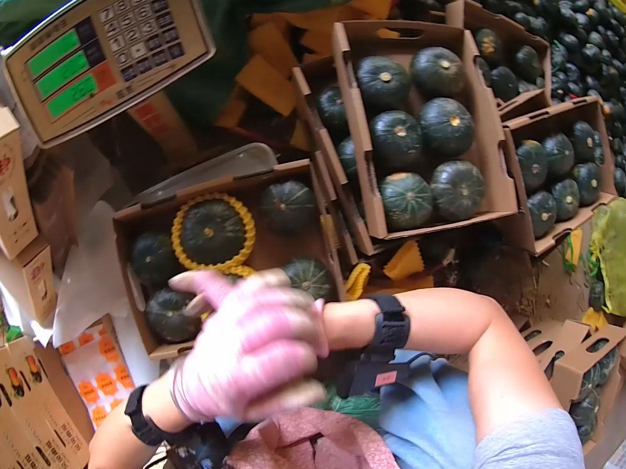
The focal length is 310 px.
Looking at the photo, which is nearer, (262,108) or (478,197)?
(478,197)

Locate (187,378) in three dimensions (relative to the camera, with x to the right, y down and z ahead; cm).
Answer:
(-10.1, 11.5, 21.1)

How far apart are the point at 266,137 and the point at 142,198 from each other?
0.27 m

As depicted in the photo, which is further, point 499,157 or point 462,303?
point 499,157

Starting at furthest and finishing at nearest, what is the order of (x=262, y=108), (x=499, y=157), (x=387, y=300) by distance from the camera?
(x=262, y=108)
(x=499, y=157)
(x=387, y=300)

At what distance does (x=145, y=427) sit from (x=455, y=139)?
19.08 inches

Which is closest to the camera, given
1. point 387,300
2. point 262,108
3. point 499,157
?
point 387,300

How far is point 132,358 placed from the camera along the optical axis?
1.473 ft

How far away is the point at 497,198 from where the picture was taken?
40.0 cm

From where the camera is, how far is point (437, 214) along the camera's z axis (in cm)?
39.6

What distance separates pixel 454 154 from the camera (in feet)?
1.28

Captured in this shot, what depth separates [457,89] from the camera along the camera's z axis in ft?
1.23

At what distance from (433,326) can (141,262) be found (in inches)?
14.99

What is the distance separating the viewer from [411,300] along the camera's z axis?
268mm

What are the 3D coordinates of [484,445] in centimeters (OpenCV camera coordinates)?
(13.2, 15.8, 16.2)

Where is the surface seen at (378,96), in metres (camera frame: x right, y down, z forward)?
(0.085, -0.181, 0.363)

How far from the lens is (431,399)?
26.5cm

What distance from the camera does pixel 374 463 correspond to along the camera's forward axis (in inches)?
10.01

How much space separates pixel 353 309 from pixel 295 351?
0.266 ft

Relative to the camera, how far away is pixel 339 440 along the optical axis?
324mm

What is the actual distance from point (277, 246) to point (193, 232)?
12.2 centimetres

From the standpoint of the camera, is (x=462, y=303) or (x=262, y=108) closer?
(x=462, y=303)

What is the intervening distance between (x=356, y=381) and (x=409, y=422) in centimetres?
9.4
